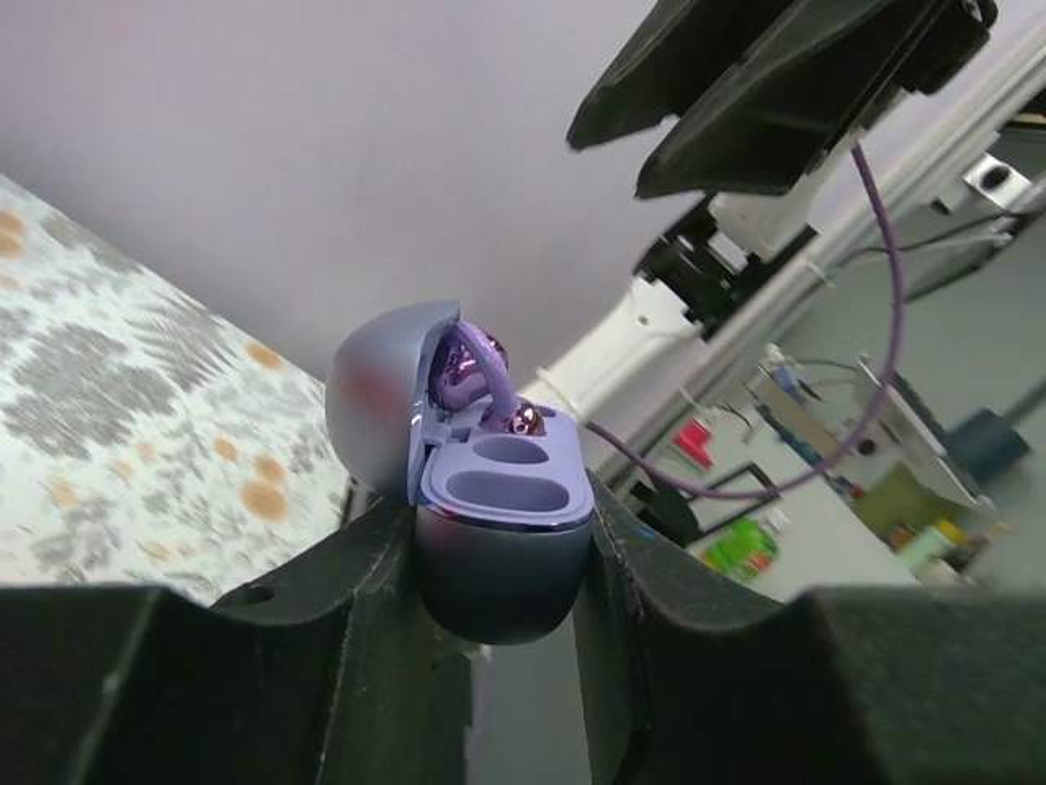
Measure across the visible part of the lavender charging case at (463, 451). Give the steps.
True size ≈ 6.1 cm
Edges: (383, 315), (562, 619)
Apparent size = √((562 - 383)² + (619 - 315)²) = 353 px
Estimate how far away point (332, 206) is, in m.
0.671
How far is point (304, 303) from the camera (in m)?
0.713
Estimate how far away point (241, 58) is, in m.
0.603
